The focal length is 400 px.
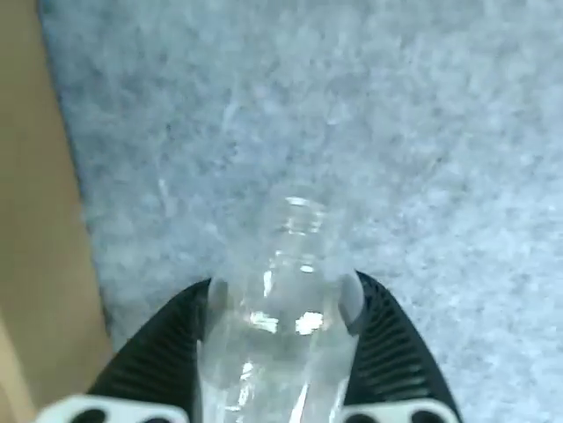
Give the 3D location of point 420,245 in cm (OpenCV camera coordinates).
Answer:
(3.8, 1.0, 11.7)

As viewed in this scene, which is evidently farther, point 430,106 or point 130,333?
point 130,333

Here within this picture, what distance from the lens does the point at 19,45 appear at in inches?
3.29

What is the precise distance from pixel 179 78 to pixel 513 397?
0.16 meters

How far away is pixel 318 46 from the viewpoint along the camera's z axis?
0.300 feet

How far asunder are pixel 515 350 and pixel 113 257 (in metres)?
0.14

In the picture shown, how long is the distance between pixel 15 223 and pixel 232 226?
0.170ft

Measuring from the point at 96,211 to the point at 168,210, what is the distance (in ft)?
0.07

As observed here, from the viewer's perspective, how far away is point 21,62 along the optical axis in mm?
84

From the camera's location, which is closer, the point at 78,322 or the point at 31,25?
the point at 31,25

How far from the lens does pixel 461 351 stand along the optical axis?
0.450 feet

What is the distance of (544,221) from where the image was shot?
4.39 inches

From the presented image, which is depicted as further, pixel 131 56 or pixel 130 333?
pixel 130 333

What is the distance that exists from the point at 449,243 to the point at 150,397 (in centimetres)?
8.7

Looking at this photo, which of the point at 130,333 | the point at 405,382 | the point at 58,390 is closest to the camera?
the point at 405,382

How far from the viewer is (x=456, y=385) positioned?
14.6 centimetres

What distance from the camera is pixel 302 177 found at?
10.7 cm

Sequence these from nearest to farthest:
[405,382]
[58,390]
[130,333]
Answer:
[405,382] → [58,390] → [130,333]

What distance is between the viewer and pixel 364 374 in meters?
0.09

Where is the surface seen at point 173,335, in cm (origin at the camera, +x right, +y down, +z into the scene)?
(-2.8, 2.9, 9.5)

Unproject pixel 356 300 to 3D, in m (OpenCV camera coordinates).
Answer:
(0.018, 0.024, 0.109)

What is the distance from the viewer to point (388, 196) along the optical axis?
10.9cm
